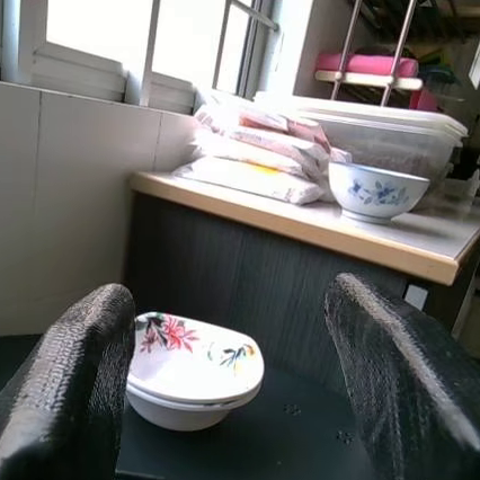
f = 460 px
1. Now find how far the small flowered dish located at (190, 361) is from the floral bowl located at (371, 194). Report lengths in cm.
28.0 cm
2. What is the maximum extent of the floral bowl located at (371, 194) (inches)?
3.9 in
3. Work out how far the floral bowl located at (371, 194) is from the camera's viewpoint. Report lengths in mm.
520 mm
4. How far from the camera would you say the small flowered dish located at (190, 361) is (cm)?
45.2 cm
